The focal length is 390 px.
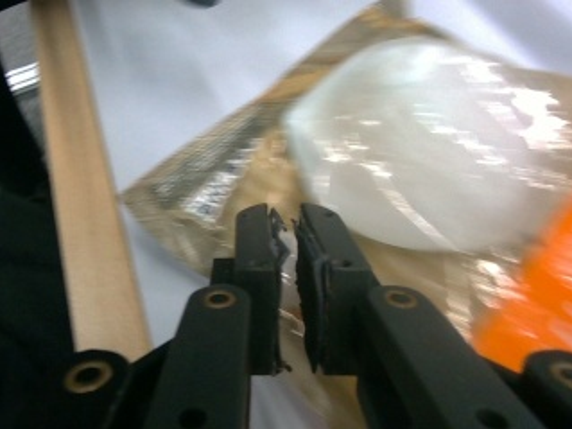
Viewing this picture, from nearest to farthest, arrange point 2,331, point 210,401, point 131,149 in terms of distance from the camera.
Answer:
point 210,401 < point 131,149 < point 2,331

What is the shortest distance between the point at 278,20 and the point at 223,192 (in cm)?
11.6

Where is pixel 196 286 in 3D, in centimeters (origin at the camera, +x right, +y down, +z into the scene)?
(-3.3, 2.6, 13.9)

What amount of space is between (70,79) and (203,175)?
101mm

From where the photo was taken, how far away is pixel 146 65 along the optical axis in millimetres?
184

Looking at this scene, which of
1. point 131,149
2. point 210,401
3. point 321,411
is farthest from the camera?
point 131,149

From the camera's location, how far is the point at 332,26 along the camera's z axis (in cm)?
19.4

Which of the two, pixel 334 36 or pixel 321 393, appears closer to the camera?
pixel 321 393

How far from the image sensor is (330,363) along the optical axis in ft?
0.250

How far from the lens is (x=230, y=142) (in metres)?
0.145

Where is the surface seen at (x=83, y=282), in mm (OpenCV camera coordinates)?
(-77, 26, 142)

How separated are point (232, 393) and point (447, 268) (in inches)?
3.35

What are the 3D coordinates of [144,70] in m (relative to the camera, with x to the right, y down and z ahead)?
(-0.069, -0.069, 0.183)

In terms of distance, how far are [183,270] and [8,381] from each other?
0.122 m

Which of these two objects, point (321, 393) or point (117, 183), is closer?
point (321, 393)

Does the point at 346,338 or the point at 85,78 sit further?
the point at 85,78

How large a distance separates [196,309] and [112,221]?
0.337 ft

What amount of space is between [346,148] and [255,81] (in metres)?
0.066

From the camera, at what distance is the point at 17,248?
0.214 metres

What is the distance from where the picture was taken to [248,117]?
0.149 meters

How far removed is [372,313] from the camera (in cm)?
6.8

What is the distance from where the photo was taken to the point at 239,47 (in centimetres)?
18.9

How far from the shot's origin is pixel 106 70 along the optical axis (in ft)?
0.599
